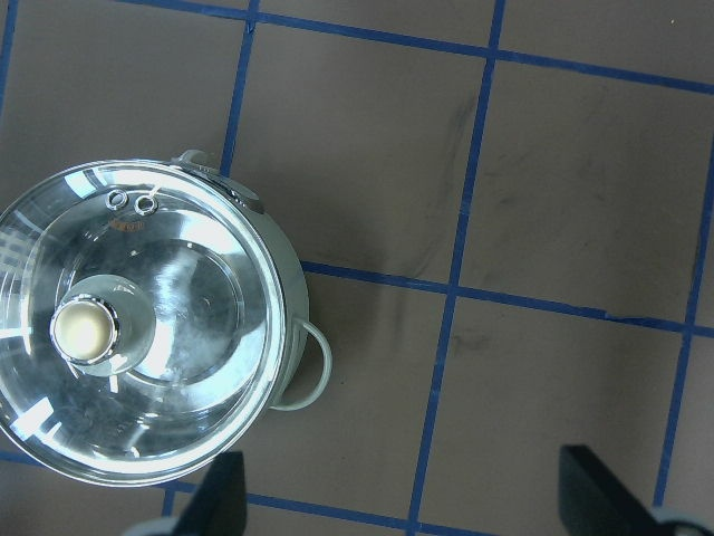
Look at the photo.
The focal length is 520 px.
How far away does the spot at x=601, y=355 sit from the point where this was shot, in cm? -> 51.3 cm
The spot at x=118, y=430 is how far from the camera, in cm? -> 42.8 cm
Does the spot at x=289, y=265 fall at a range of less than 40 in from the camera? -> yep
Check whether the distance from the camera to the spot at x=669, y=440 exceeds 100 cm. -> nope
